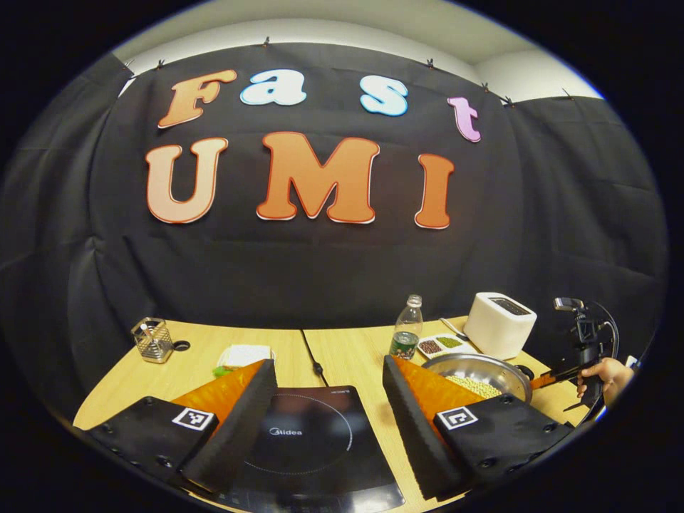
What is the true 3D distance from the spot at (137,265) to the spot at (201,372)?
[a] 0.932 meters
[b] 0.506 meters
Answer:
[b]
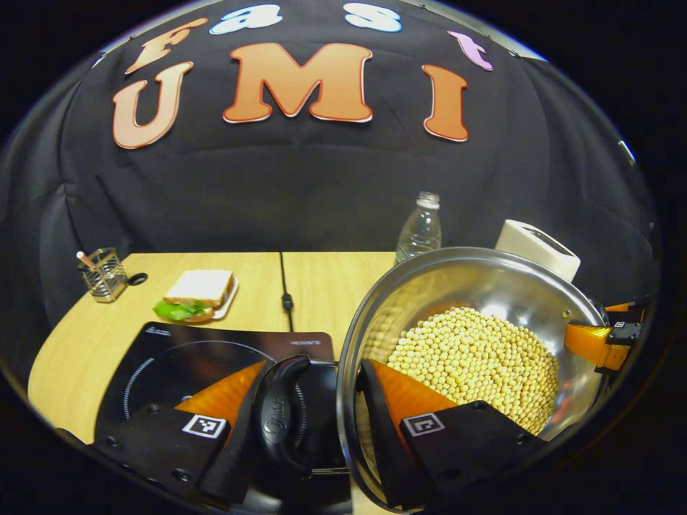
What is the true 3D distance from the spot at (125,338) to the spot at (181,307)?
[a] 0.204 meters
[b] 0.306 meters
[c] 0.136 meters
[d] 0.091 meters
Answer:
[c]
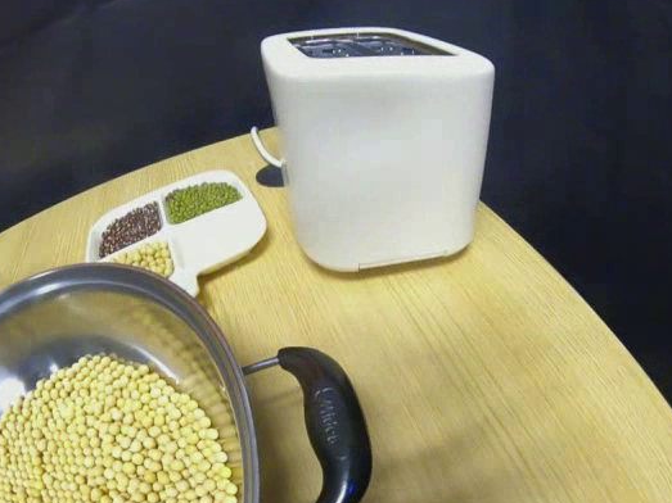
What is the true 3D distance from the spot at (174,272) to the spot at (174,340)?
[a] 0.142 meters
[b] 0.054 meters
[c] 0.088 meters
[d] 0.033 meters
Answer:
[c]
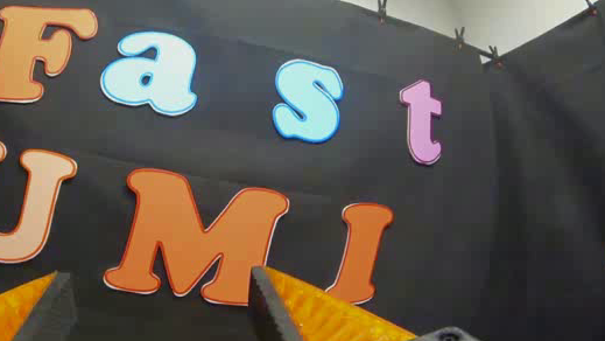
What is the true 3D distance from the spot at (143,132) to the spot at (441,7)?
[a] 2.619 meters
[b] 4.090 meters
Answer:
[a]
